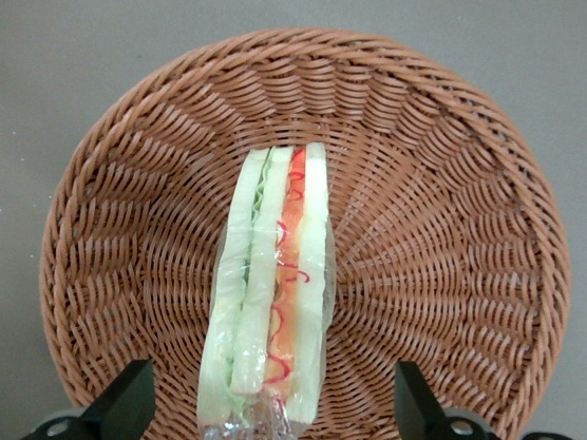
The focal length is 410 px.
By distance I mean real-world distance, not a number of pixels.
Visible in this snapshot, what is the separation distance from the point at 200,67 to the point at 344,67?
74 millimetres

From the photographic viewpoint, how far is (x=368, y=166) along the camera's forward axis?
254mm

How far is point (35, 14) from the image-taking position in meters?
0.266

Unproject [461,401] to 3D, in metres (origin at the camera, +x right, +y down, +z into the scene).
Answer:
(0.106, 0.114, 0.248)

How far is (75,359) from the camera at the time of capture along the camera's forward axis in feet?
0.783

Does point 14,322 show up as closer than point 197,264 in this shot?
No

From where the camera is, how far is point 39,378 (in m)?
0.296

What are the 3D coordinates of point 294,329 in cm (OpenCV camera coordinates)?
(0.0, 4.5, 16.7)

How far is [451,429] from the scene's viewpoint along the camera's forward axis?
0.100 metres

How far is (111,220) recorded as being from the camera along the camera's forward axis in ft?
0.805

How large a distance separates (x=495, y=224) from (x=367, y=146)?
0.089 m

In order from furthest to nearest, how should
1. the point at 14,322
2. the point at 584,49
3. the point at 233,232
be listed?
the point at 14,322 → the point at 584,49 → the point at 233,232

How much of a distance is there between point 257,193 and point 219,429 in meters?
0.113

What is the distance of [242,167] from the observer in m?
0.232

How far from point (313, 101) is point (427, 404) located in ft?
0.593

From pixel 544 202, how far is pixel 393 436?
0.578 feet

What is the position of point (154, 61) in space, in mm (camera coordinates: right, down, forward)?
(-88, -100, 267)

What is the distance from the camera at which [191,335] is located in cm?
27.3

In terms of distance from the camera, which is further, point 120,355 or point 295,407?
point 120,355

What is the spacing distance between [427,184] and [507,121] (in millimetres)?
62

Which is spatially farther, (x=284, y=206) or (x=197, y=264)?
(x=197, y=264)

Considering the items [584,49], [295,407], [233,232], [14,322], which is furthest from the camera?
[14,322]

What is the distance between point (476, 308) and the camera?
0.841 ft
